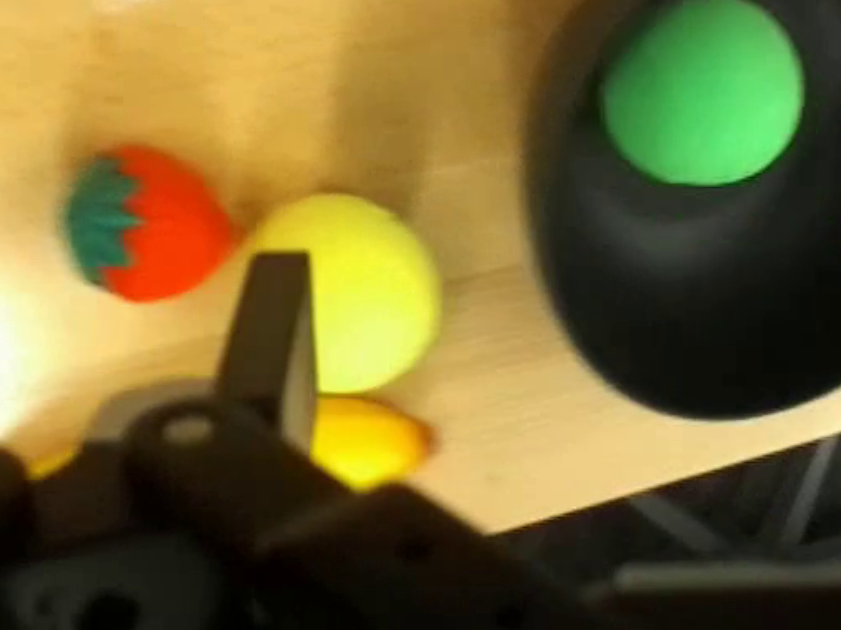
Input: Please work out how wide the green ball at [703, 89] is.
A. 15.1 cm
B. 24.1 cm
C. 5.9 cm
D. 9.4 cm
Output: C
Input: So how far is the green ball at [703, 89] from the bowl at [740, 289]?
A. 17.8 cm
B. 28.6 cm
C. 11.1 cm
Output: C
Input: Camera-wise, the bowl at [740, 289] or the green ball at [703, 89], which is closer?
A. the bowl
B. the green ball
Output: B
